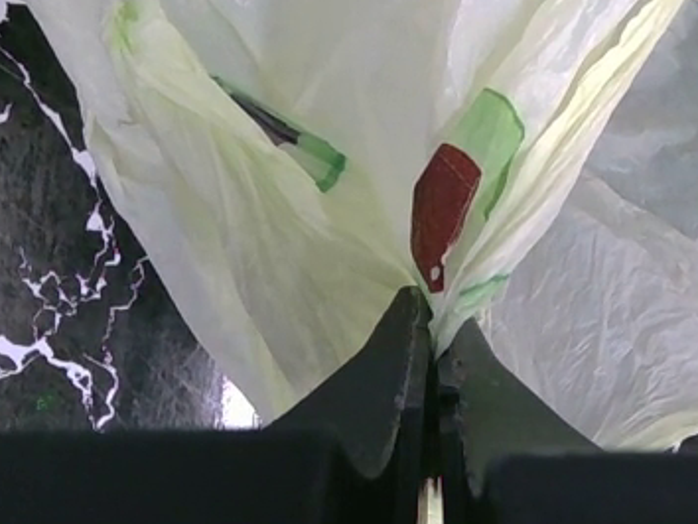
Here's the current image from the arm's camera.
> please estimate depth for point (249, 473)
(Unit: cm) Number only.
3.5
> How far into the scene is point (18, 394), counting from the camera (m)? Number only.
0.266
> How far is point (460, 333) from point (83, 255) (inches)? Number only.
7.0
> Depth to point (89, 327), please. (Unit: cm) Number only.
27.0
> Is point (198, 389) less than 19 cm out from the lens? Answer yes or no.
No.
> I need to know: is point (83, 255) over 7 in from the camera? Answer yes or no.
Yes.
